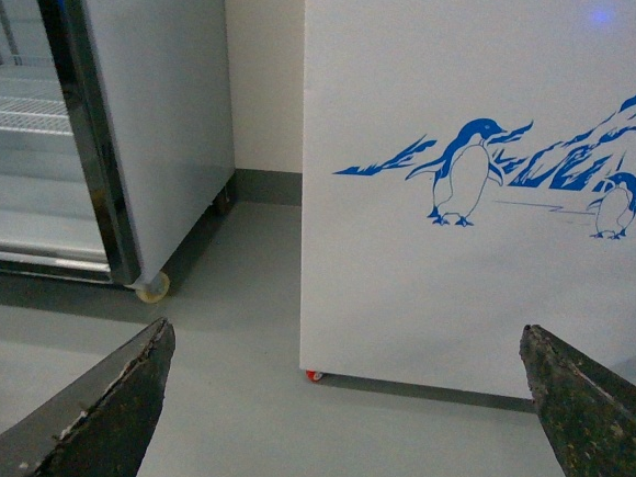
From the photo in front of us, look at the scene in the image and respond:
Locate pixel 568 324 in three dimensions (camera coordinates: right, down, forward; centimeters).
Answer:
(30.2, 10.3, 53.0)

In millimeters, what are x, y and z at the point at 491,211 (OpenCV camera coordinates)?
(185, -29, 470)

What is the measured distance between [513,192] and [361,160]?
0.528 feet

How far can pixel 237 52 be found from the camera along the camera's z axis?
3.666ft

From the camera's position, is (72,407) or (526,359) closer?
(72,407)

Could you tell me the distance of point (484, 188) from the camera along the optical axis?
1.506 feet

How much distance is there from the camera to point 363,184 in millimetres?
479

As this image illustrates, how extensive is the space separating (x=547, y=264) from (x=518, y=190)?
10.2 cm

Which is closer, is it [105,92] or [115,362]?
[115,362]

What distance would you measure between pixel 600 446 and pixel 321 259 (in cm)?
45.6

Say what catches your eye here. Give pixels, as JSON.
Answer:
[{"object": "tall grey glass-door cabinet", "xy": [101, 129]}]

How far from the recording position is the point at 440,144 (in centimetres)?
44.3

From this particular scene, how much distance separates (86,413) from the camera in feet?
0.22

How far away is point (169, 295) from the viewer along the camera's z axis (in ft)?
3.18

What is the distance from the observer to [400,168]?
1.518ft

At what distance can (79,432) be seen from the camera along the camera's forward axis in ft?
0.21

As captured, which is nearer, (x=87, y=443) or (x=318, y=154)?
(x=87, y=443)

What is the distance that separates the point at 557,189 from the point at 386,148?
178 millimetres
